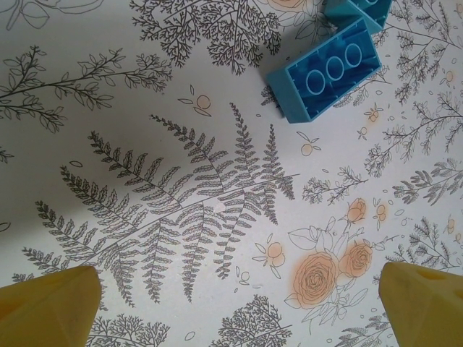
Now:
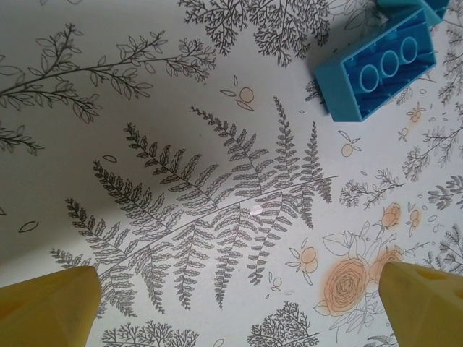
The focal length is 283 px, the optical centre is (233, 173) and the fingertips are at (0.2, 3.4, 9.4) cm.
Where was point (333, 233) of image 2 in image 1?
[298, 228]
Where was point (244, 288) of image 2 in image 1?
[212, 282]
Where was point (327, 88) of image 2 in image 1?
[279, 93]
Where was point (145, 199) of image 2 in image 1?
[110, 199]
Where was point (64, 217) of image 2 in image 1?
[35, 218]
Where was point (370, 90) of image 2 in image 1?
[317, 92]
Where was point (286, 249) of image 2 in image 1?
[252, 245]
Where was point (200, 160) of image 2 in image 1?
[162, 163]
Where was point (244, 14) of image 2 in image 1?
[197, 29]
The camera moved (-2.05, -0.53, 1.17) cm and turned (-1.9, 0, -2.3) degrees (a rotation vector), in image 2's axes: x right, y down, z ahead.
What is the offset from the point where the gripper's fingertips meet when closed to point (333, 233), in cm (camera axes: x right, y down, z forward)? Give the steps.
In image 1: (298, 228)
Lens distortion: small
Corrected for the turn = (298, 228) rotated by (1.9, 0, 2.3) degrees = (296, 221)
Shift in x = 296 − 333 = -37 px
Pixels from centre = 296 − 233 = 63 px
Depth = (focal length × move right − pixels from centre × move ahead) ÷ shift = (283 × (-2.05) − 63 × 1.17) ÷ (-37) = (-580.15 − 73.71) ÷ (-37) = -653.86 ÷ (-37) = 17.7 cm
Right of the camera = (x − centre x) × depth ÷ focal length = (333 − 233) × 17.7 ÷ 283 = 6.3 cm
Down from the camera = (y − centre y) × depth ÷ focal length = (233 − 173) × 17.7 ÷ 283 = 3.8 cm
Offset = (right, down, depth) − fingertips = (6.3, 3.8, 17.7) − (0.2, 3.4, 9.4) = (6.1, 0.4, 8.3) cm
Would the fingertips close on that exact spot? no
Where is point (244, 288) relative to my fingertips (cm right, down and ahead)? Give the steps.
In image 1: (212, 282)
Lens distortion: small
Corrected for the turn = (212, 282) rotated by (1.9, 0, 2.3) degrees = (208, 270)
Shift in x = 208 − 244 = -36 px
Pixels from centre = 208 − 233 = -25 px
Depth = (focal length × move right − pixels from centre × move ahead) ÷ shift = (283 × (-2.05) − (-25) × 1.17) ÷ (-36) = (-580.15 − (-29.25)) ÷ (-36) = -550.9 ÷ (-36) = 15.3 cm
Right of the camera = (x − centre x) × depth ÷ focal length = (244 − 233) × 15.3 ÷ 283 = 0.6 cm
Down from the camera = (y − centre y) × depth ÷ focal length = (288 − 173) × 15.3 ÷ 283 = 6.2 cm
Offset = (right, down, depth) − fingertips = (0.6, 6.2, 15.3) − (0.2, 3.4, 9.4) = (0.4, 2.8, 5.9) cm
Would the fingertips close on that exact spot? no
